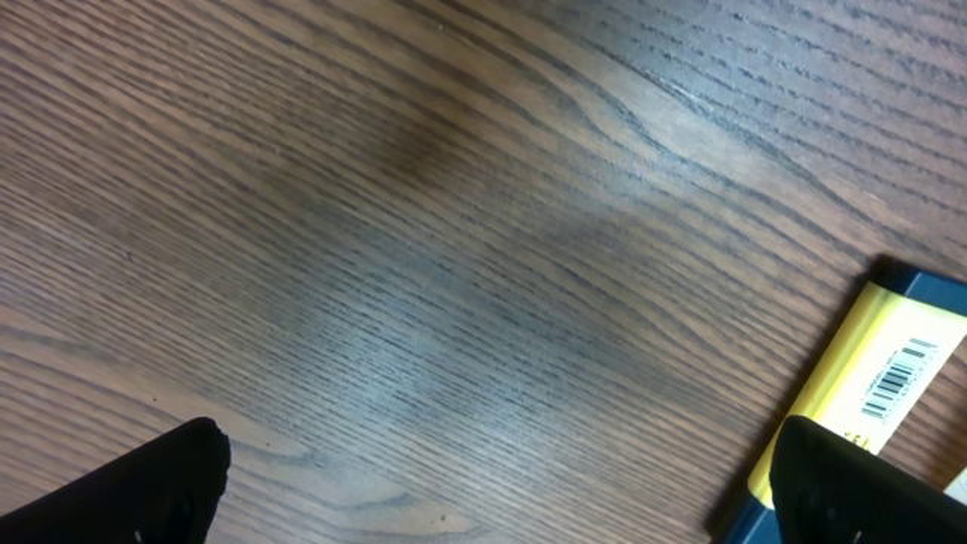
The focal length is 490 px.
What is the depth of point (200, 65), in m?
0.137
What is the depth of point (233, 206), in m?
0.151
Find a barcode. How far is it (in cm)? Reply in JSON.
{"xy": [887, 392], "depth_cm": 13.6}
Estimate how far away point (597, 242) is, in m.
0.144
